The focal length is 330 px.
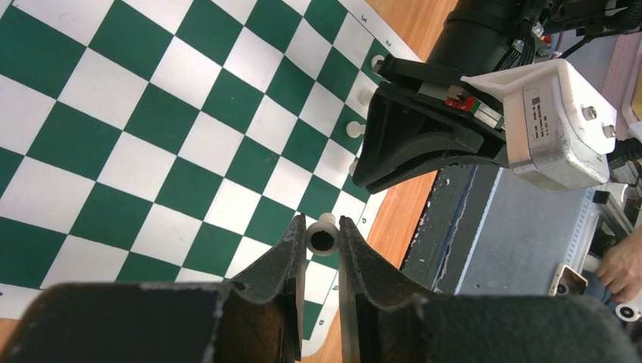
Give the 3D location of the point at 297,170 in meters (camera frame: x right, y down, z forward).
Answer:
(-0.026, -0.013, 0.292)

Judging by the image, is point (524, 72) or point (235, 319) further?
point (524, 72)

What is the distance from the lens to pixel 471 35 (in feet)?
0.642

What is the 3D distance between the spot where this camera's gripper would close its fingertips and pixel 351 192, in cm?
18.3

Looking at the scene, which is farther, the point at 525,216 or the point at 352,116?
the point at 525,216

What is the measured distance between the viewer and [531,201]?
54.9 cm

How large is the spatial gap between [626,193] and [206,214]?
0.975 meters

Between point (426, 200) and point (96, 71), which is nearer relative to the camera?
point (96, 71)

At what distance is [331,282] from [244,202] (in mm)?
127

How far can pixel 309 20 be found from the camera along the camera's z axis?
278mm

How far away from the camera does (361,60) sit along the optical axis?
1.032 feet

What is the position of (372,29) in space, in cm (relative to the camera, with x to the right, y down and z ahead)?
(4.5, -15.2, 31.7)

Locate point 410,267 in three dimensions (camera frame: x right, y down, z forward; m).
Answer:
(0.103, 0.101, 0.401)

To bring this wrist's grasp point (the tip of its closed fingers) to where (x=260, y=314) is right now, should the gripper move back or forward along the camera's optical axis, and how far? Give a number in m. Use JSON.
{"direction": "back", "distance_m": 0.105}

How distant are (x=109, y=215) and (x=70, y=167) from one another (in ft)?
0.123

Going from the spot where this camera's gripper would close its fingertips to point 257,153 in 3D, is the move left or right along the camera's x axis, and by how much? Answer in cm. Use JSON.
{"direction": "left", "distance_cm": 5.5}

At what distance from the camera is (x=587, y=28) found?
0.211 metres

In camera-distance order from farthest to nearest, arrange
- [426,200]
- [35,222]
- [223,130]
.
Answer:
[426,200] → [223,130] → [35,222]

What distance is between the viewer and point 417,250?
15.85 inches

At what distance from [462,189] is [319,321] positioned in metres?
0.256

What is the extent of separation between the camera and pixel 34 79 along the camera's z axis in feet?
0.615

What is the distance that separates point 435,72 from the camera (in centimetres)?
19.4

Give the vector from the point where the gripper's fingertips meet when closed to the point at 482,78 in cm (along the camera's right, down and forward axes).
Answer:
(8.2, -7.2, 1.8)

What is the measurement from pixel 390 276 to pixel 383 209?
0.281 meters

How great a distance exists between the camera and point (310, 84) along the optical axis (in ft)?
0.943

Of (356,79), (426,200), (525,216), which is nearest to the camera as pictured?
(356,79)

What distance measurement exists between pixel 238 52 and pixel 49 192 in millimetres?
155
